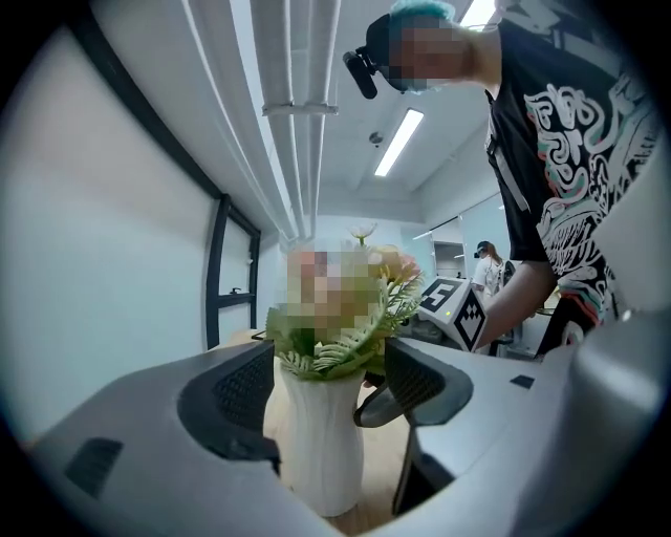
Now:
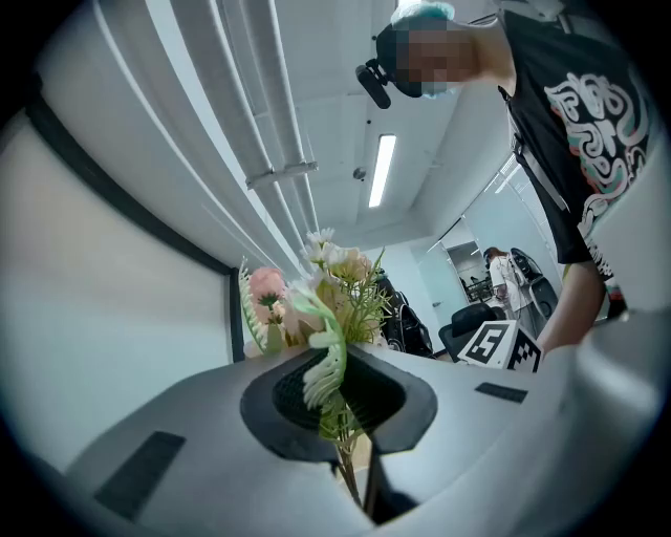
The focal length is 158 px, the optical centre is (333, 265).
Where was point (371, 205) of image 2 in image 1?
[377, 173]
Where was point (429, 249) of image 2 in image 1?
[417, 236]
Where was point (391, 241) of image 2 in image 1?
[385, 216]
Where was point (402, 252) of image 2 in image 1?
[392, 230]
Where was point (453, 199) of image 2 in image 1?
[457, 197]
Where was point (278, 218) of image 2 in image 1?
[282, 154]
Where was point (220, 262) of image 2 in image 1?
[214, 184]
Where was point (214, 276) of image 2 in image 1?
[205, 197]
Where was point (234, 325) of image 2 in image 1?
[213, 251]
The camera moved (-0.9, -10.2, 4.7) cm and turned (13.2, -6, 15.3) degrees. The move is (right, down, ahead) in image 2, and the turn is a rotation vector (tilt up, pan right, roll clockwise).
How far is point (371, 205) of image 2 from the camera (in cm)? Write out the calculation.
In image 1: (377, 173)
Lens distortion: too large to triangulate
Depth: about 253.2 cm
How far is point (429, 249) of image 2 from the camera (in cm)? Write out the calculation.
In image 1: (417, 236)
Lens distortion: too large to triangulate
Depth: about 338.4 cm
